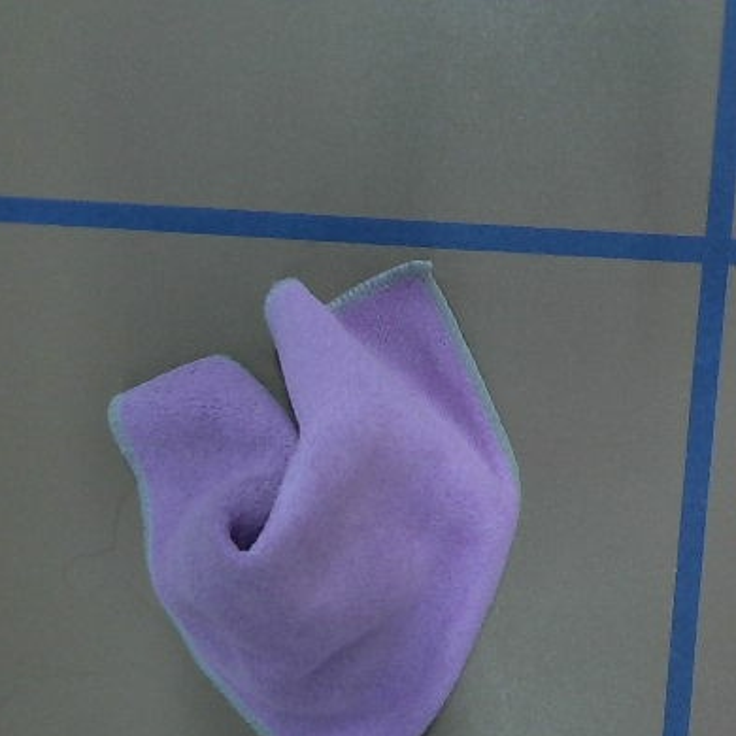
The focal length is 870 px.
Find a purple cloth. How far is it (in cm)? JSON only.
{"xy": [325, 553], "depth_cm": 28.0}
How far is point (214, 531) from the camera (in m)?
0.258
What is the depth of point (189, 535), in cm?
28.8
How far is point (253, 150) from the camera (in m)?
0.339
